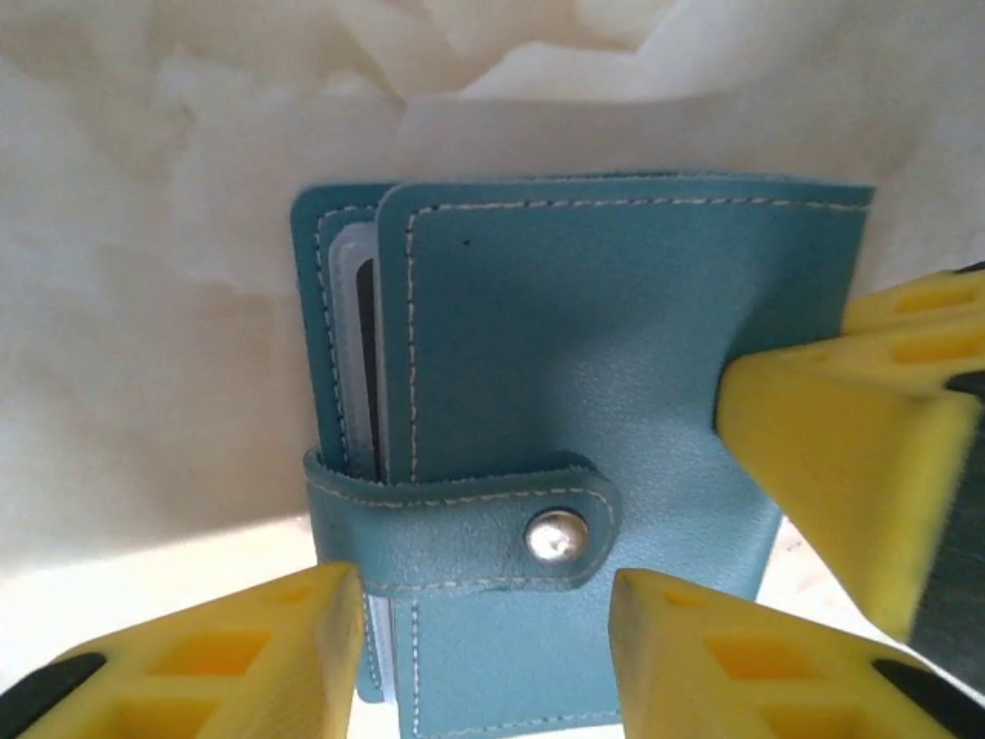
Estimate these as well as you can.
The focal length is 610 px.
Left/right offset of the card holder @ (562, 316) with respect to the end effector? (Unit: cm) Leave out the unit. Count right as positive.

1.0

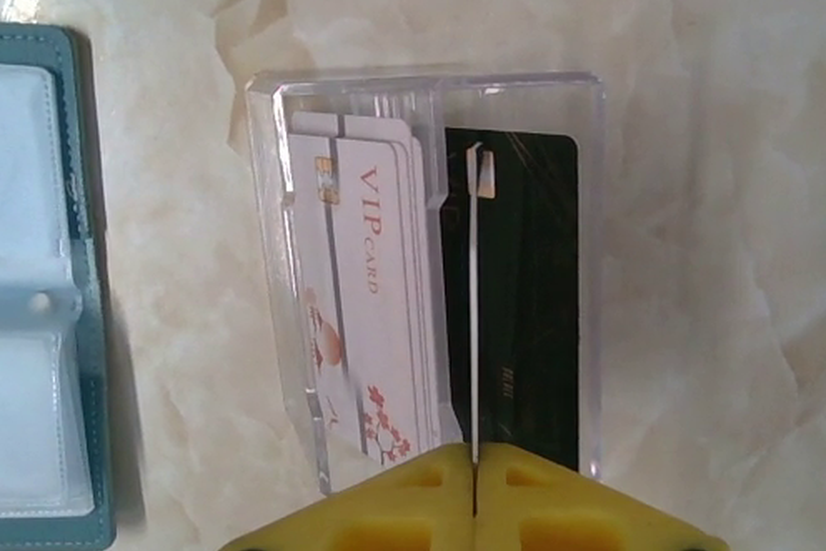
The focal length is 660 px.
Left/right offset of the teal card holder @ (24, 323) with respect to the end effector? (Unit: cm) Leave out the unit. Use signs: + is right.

-12.5

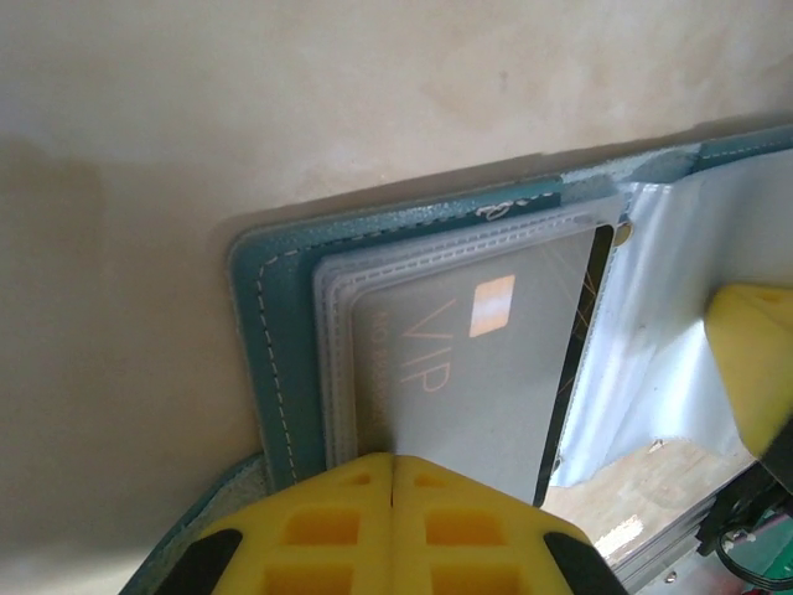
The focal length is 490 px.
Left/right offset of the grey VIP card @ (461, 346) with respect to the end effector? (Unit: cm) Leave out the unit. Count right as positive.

1.2

